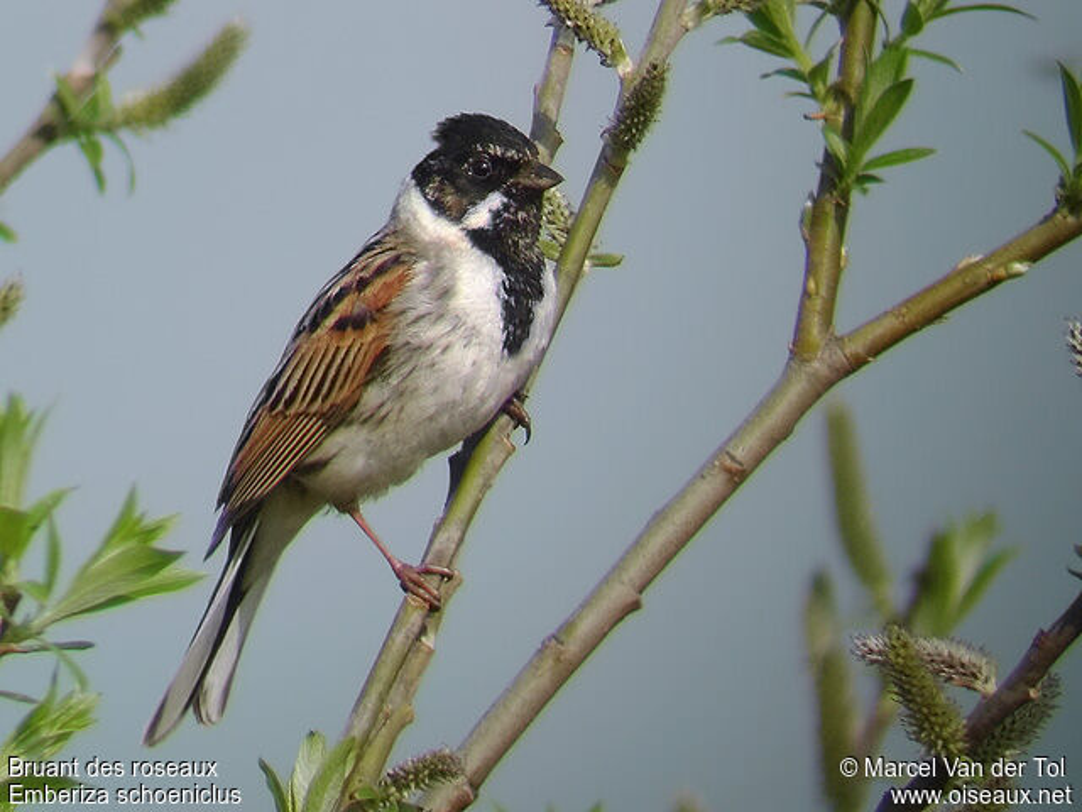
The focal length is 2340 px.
The image puts the point at [418, 614] at a depth of 12.3 inches.
How much farther the point at [477, 361] is than the point at [930, 652] from the camera: 7.1 inches.
Of the bird at [382, 378] and the point at [729, 477], nearest the camera position is the point at [729, 477].
